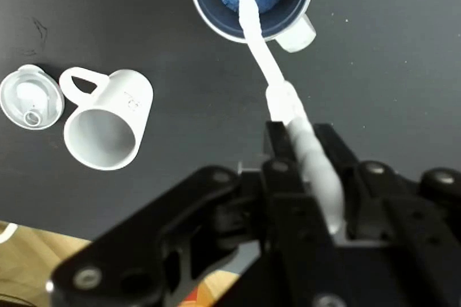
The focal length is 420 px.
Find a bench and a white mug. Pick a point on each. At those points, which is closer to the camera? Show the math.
Bench: pixel (429, 67), depth: about 55.1 cm
White mug: pixel (134, 110), depth: about 48.4 cm
Compare the depths: 48.4 < 55.1
Closer to the camera: white mug
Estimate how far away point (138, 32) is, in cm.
54.1
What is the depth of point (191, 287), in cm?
10.8
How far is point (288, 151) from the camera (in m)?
0.141
